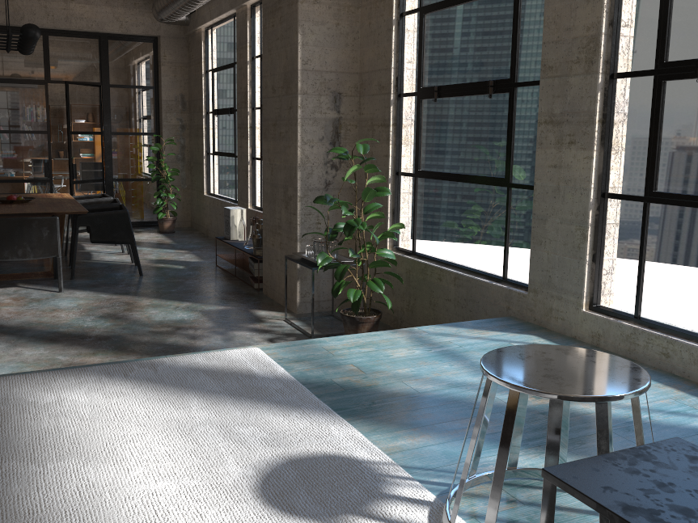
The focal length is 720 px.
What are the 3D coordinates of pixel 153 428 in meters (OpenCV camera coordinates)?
(-0.74, 0.63, 2.70)

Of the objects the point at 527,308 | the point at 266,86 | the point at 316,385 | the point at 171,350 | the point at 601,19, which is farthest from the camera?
the point at 266,86

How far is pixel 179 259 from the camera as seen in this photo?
897 centimetres

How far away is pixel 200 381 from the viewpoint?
3203 millimetres

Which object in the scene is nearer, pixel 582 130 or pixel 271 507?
pixel 271 507

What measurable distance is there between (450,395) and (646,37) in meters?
2.03

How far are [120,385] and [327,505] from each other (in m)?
1.36

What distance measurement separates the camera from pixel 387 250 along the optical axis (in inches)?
210

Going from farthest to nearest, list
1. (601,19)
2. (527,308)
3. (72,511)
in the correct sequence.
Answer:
(527,308) > (601,19) > (72,511)

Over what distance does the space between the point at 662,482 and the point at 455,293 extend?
11.8 feet

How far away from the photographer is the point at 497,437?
268 cm

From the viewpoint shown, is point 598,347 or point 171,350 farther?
point 171,350

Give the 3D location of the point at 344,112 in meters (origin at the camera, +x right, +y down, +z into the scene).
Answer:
(-0.04, -1.30, 6.23)

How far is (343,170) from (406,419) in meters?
3.76

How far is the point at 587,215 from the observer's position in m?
3.89

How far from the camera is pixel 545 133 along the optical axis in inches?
163

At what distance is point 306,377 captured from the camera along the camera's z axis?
10.8 feet

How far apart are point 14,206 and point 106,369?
5.13 m

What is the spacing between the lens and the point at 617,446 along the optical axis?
8.61ft

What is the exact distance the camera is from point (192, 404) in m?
2.94

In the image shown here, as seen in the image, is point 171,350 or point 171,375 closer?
point 171,375

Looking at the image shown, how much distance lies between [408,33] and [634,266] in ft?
9.12

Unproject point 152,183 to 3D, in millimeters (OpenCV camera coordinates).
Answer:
(-3305, -1319, 12024)
